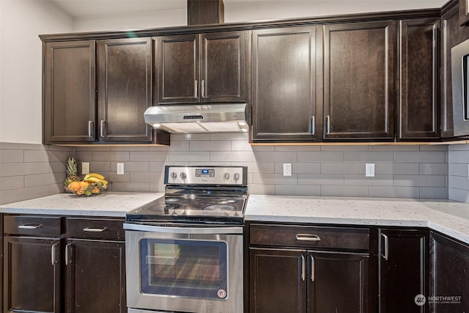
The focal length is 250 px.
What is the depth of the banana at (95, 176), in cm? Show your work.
Edges: (83, 178), (104, 177)
Physical size ≈ 18.8 cm
Size in the image = sqrt((104 - 83)^2 + (178 - 177)^2) = 21 px
Distance from the camera = focal length * physical size / size in the image = 250 * 18.8 / 21 = 223.8 cm
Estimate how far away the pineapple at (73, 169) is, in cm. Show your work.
Edges: (68, 156), (68, 184)
Physical size ≈ 26.0 cm
Size in the image = 184 - 156 = 28 px
Distance from the camera = focal length * physical size / size in the image = 250 * 26.0 / 28 = 232.1 cm
